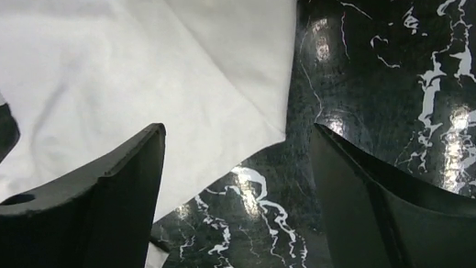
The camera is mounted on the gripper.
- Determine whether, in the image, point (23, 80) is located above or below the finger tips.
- Above
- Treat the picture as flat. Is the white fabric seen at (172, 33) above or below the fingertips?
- Above
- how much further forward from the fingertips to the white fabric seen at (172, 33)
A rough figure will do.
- 6 centimetres
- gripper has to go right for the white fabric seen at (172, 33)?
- No
